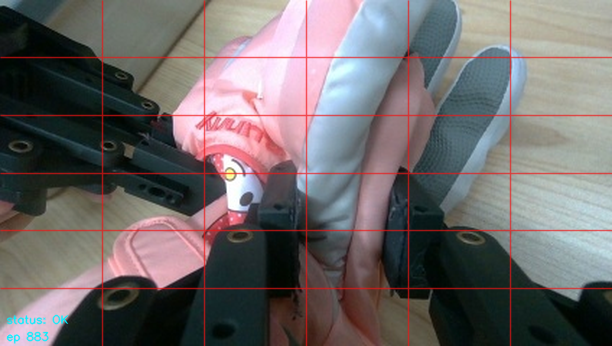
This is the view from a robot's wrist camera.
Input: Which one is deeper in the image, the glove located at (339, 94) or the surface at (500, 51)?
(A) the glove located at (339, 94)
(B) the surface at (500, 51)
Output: B
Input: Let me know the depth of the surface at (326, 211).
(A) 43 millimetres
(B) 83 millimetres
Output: B
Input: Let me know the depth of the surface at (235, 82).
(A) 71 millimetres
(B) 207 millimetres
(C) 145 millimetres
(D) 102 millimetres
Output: D
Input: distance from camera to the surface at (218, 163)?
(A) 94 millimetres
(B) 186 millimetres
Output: A
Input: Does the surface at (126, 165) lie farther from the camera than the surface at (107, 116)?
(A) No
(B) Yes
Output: A
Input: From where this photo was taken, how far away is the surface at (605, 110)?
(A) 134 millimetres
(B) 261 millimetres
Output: A
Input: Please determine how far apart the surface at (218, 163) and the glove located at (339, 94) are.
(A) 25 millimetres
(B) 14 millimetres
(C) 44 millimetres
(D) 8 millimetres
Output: C
